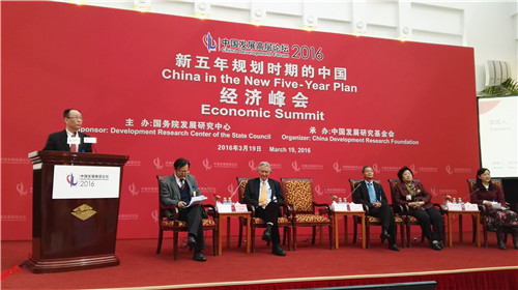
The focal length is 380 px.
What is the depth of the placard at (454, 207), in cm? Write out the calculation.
Edges: (446, 206), (462, 207)
Actual span ≈ 24.9 cm
Apparent span = √((462 − 446)² + (207 − 206)²) = 16 px
Depth = focal length × actual span ÷ apparent span = 380 × 24.9 ÷ 16 = 591.4 cm
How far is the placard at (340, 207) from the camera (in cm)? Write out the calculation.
Edges: (331, 207), (347, 207)
Actual span ≈ 24.1 cm
Apparent span = 347 − 331 = 16 px
Depth = focal length × actual span ÷ apparent span = 380 × 24.1 ÷ 16 = 572.4 cm
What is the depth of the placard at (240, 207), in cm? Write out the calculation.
Edges: (233, 207), (247, 208)
Actual span ≈ 19.2 cm
Apparent span = √((247 − 233)² + (208 − 207)²) = 14 px
Depth = focal length × actual span ÷ apparent span = 380 × 19.2 ÷ 14 = 521.1 cm
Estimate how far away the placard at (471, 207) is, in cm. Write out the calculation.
Edges: (463, 207), (478, 207)
Actual span ≈ 22.7 cm
Apparent span = 478 − 463 = 15 px
Depth = focal length × actual span ÷ apparent span = 380 × 22.7 ÷ 15 = 575.1 cm
